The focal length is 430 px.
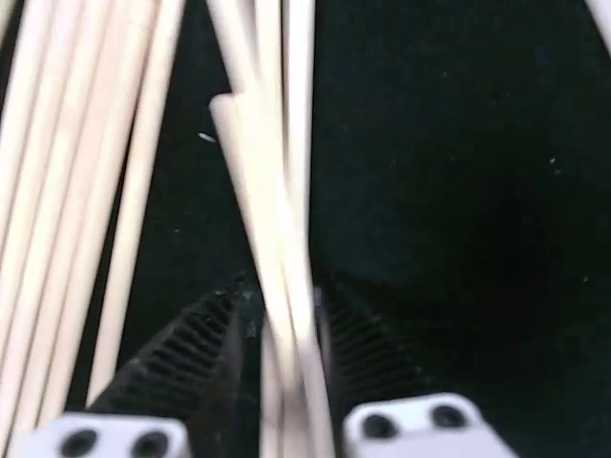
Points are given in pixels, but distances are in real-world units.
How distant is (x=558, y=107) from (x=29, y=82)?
0.417 ft

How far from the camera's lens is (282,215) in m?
0.11

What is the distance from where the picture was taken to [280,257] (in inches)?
4.47

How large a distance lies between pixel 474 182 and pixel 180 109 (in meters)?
0.08

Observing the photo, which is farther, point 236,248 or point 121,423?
point 236,248

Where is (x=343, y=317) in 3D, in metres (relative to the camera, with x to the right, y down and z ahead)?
(0.011, 0.023, 0.106)

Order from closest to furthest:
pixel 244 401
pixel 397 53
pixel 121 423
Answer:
1. pixel 121 423
2. pixel 397 53
3. pixel 244 401

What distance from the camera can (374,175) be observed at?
0.363ft

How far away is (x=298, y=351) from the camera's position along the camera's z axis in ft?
0.40

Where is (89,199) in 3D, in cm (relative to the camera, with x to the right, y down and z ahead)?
(-5.3, -0.6, 10.9)

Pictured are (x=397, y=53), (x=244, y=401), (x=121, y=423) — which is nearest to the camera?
(x=121, y=423)

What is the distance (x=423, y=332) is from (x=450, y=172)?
47 mm

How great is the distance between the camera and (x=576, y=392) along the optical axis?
0.13m

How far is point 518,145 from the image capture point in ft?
0.36

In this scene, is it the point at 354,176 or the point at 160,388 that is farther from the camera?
the point at 354,176

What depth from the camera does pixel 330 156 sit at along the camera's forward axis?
0.357 feet

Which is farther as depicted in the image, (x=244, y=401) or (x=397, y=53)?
(x=244, y=401)

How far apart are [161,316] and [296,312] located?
3.7 centimetres

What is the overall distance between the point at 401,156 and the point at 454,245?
0.03 m

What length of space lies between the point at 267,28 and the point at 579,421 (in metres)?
0.15

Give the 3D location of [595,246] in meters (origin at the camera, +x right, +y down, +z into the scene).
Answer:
(0.081, 0.007, 0.119)

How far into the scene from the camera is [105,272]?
0.12 meters

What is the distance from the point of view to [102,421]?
0.245 ft
